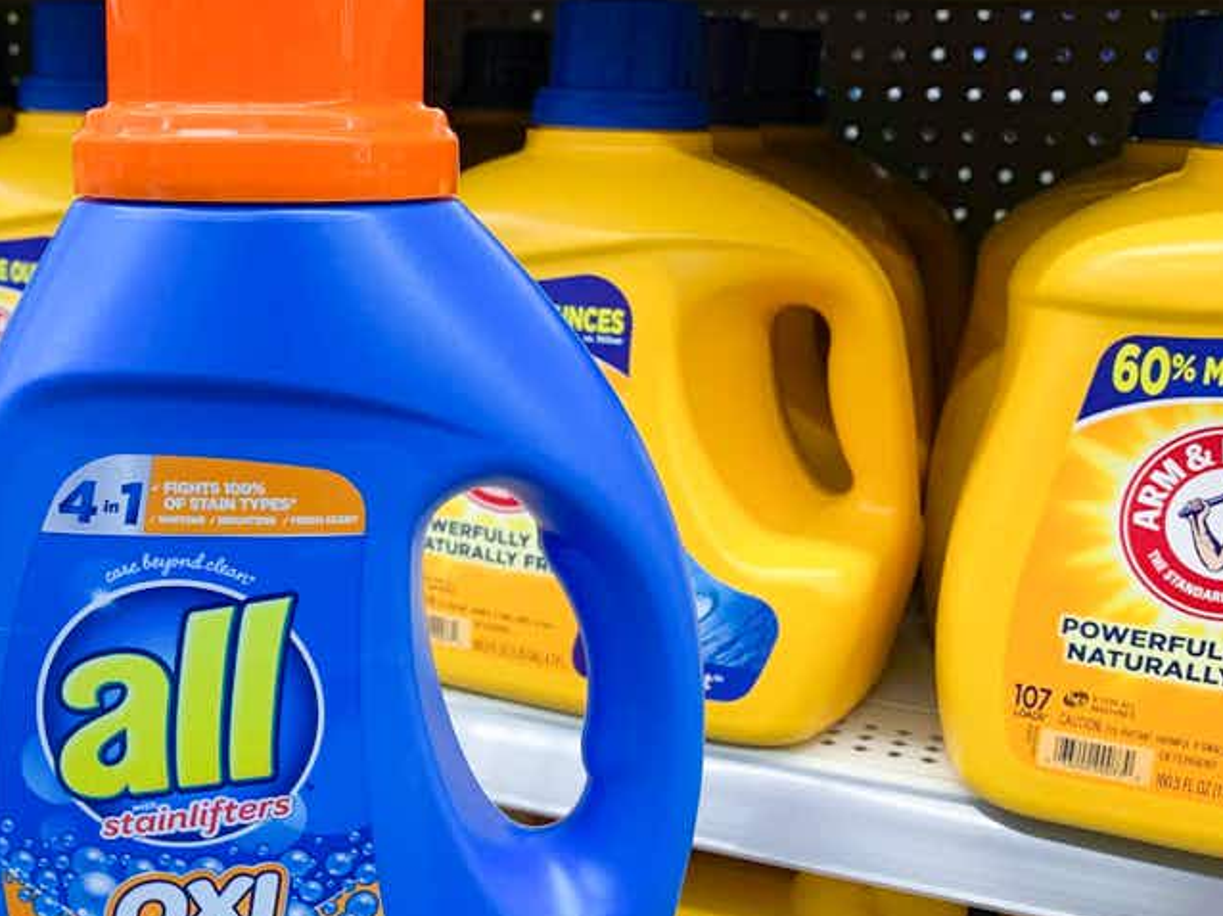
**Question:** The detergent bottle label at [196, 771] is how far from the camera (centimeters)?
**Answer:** Approx. 53.6 cm.

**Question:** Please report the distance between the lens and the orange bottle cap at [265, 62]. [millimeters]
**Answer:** Approx. 513 mm.

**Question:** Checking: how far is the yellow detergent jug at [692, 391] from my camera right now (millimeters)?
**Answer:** Approx. 838 mm.

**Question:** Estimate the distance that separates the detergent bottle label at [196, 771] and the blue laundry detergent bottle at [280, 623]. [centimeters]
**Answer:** Approx. 3.6 cm.

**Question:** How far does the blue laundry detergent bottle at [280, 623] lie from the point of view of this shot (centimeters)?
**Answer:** Approx. 52.9 cm.

